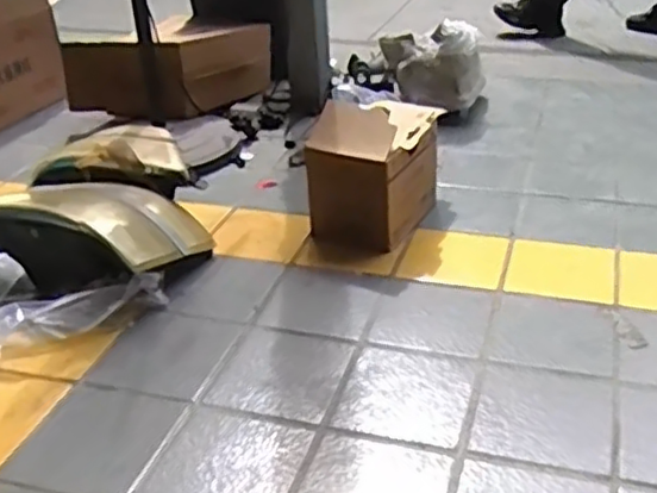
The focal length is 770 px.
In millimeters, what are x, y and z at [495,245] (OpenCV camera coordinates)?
(328, -1, 1497)

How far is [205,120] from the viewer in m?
1.96

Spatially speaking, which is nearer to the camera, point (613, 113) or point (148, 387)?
point (148, 387)

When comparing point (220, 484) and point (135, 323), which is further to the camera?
point (135, 323)

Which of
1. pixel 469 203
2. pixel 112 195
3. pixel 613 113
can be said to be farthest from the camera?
pixel 613 113

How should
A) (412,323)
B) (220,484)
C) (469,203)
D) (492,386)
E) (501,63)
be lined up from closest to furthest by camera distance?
(220,484), (492,386), (412,323), (469,203), (501,63)

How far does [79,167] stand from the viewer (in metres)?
1.52

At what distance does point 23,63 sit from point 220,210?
2.684ft

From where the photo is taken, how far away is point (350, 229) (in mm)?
1509

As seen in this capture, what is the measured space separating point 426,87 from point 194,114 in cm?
60.4

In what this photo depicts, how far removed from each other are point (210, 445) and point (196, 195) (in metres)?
0.73

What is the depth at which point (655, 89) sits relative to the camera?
6.887ft

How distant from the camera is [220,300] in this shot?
4.515ft

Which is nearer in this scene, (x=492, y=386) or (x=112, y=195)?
(x=492, y=386)

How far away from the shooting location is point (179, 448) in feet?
3.60

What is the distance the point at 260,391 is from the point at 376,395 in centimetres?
18.2

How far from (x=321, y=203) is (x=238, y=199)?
0.868 feet

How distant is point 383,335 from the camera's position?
4.262 feet

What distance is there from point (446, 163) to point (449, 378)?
733 mm

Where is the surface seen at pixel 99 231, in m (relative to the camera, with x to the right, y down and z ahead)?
(-0.401, -0.026, 1.373)

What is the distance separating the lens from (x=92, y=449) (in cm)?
111.1

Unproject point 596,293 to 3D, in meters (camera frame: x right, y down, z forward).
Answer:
(0.480, 0.084, 1.353)

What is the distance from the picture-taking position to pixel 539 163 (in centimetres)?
178.8
